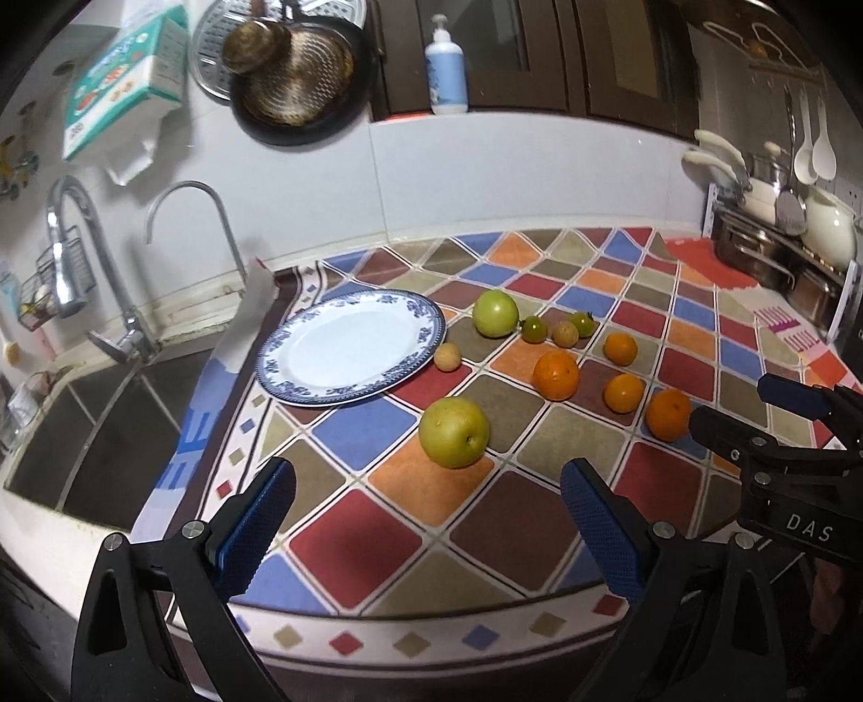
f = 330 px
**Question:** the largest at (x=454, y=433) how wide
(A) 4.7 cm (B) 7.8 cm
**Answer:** (A)

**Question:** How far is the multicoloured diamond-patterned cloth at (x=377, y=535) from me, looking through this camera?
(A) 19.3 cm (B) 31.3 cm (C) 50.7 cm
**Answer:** (A)

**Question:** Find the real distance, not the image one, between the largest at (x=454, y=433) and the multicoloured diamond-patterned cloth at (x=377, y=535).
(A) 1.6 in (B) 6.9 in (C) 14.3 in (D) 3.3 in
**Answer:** (D)

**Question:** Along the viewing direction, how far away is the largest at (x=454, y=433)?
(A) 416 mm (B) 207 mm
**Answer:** (B)

